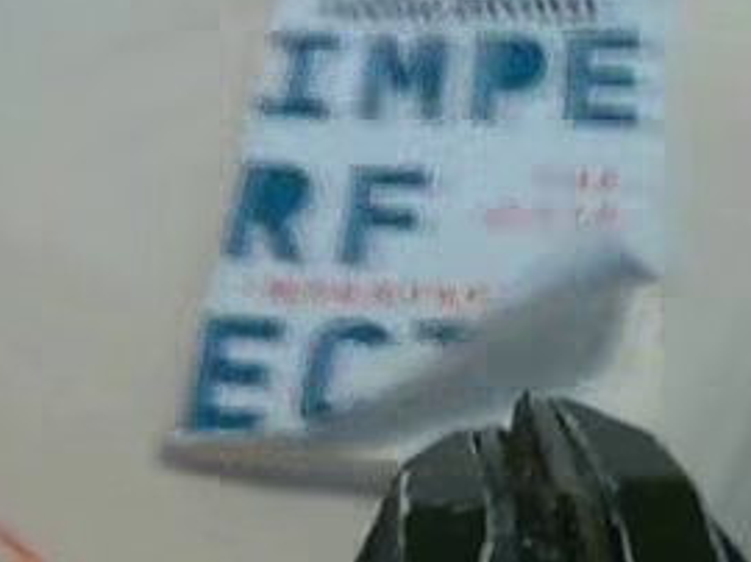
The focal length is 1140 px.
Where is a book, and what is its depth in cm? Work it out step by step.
Pixel: (443, 237)
Edges: (231, 203), (662, 216)
Size in the image = √((662 - 231)² + (216 - 203)²) = 431 px
Physical size ≈ 13.4 cm
Distance = focal length × physical size / size in the image = 1140 × 13.4 / 431 = 35.4 cm
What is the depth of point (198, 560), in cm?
30.5
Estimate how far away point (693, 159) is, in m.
0.375
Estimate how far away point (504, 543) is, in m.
0.078
